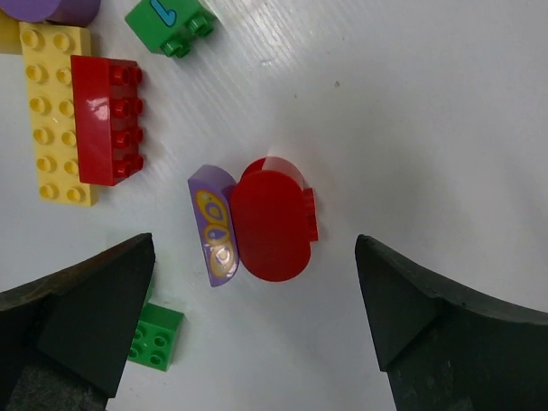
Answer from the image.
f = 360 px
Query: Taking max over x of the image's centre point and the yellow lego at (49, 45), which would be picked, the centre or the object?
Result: The centre
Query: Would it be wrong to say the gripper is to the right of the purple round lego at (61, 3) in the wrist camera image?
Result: No
